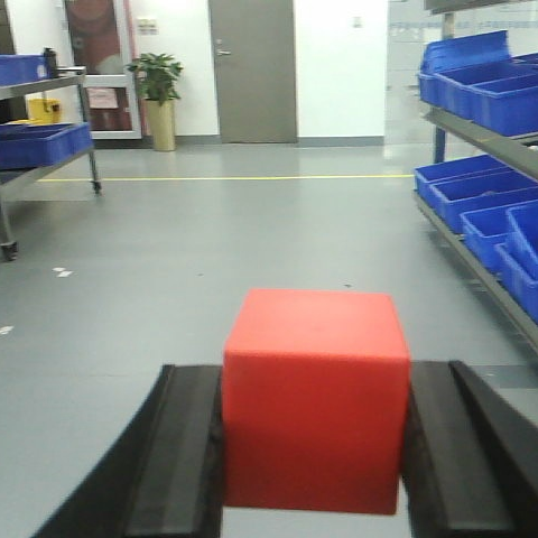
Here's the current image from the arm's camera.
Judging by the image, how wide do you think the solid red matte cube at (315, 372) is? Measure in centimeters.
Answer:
3 centimeters
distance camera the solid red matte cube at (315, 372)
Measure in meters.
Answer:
0.10 meters
